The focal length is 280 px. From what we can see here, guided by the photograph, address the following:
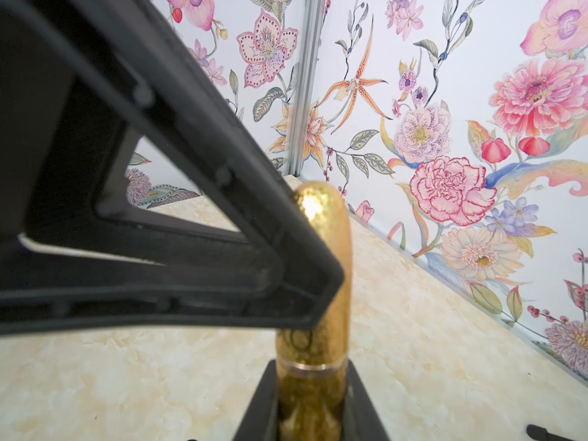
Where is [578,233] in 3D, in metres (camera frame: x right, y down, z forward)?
(0.441, 0.018, 0.411)

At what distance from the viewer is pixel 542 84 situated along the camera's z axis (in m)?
0.401

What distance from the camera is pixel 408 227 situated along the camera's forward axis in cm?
63.7

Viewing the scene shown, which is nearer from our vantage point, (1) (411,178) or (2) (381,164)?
(1) (411,178)

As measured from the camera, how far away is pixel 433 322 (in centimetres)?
47.7

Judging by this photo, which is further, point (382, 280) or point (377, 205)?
point (377, 205)

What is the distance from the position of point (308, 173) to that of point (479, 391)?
24.62 inches

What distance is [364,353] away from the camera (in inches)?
16.34

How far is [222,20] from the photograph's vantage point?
0.568 meters

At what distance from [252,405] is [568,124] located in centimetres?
55.0

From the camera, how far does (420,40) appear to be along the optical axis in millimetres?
515

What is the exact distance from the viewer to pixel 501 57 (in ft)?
1.410

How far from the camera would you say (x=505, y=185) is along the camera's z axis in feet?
1.545

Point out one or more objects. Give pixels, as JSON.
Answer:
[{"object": "held lipstick", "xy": [321, 339]}]

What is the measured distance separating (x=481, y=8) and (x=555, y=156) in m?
0.248

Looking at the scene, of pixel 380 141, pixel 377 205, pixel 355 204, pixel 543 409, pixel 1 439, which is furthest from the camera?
pixel 355 204

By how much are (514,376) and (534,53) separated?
45.6 centimetres

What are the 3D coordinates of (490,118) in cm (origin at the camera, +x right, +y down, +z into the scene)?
(33.8, -16.4, 46.4)
